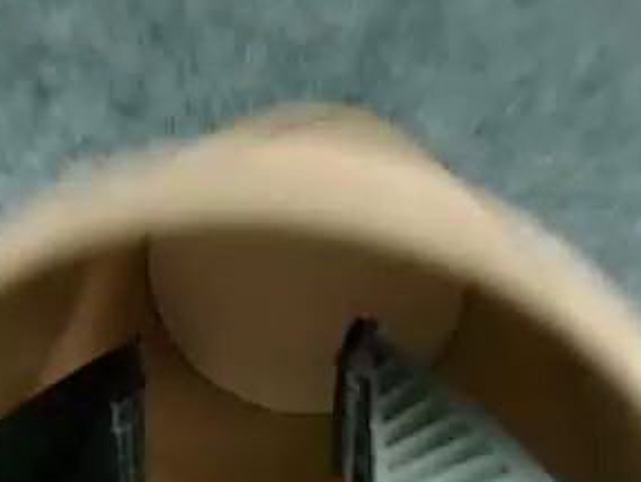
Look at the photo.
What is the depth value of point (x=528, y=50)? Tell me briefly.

Point (x=528, y=50) sits 6.9 in from the camera.

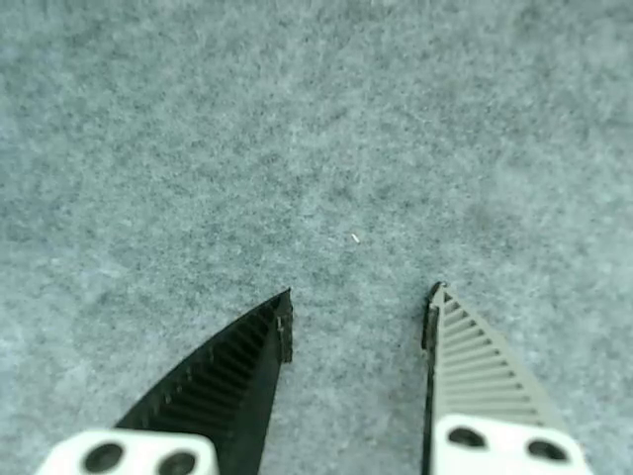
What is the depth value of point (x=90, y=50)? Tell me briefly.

Point (x=90, y=50) sits 4.6 in from the camera.

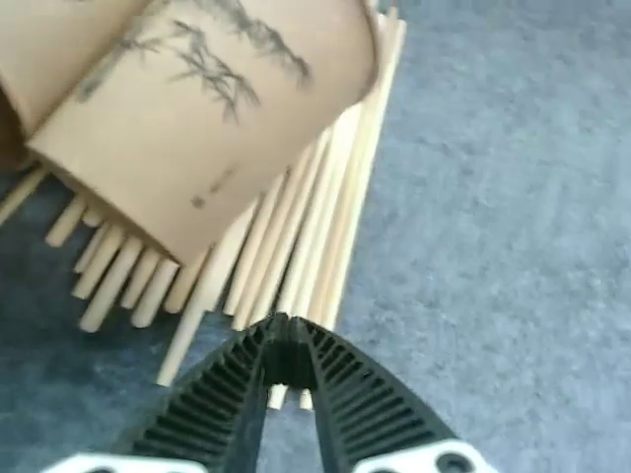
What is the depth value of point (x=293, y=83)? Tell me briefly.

Point (x=293, y=83) sits 4.8 in from the camera.

